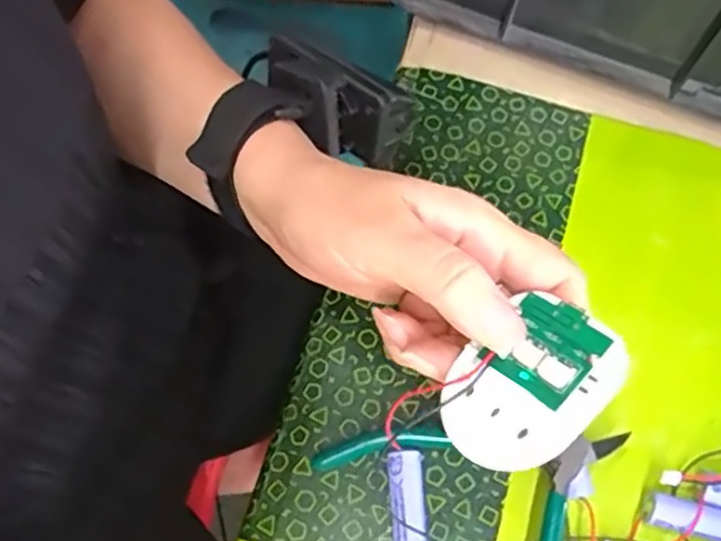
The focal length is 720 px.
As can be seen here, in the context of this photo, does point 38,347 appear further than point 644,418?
No

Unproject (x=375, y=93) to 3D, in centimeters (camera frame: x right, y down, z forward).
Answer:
(0.6, -7.3, 30.5)

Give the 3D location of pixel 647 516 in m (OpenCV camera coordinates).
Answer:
(0.120, 0.103, 0.296)

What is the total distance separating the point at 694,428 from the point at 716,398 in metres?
0.02

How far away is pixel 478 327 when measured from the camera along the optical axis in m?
0.23

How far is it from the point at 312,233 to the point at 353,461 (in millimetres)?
112

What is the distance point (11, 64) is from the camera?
21.8 cm

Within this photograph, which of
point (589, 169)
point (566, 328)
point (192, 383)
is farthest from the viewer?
point (192, 383)

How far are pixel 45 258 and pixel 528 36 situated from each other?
265 millimetres

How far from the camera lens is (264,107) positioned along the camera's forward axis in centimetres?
28.8

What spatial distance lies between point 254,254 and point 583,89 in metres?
0.21

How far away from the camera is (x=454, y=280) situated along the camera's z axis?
224mm

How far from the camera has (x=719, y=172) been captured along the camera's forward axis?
36.2 centimetres

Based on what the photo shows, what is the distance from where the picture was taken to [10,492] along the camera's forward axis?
265mm

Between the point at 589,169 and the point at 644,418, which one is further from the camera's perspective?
the point at 589,169

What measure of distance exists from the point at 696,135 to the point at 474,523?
0.23 m

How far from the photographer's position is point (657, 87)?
0.38 metres

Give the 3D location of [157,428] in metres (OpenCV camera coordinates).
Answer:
(-0.113, 0.088, 0.399)

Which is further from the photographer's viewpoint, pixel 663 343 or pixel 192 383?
pixel 192 383

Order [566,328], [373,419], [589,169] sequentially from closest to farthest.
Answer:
[566,328] → [373,419] → [589,169]

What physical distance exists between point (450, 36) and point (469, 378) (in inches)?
8.67

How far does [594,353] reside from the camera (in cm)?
21.6

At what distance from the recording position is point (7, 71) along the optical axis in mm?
217
